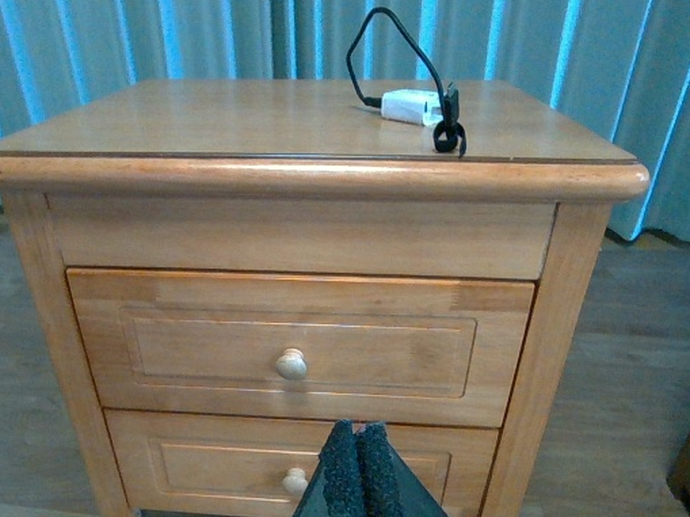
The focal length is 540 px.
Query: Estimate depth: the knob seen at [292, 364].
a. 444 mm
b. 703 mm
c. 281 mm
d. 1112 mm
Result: a. 444 mm
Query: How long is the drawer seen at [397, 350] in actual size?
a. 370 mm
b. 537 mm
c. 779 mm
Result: a. 370 mm
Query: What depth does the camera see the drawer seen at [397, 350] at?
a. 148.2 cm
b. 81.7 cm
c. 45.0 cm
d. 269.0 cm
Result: c. 45.0 cm
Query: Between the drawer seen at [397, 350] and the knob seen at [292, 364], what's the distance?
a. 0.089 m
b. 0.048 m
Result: a. 0.089 m
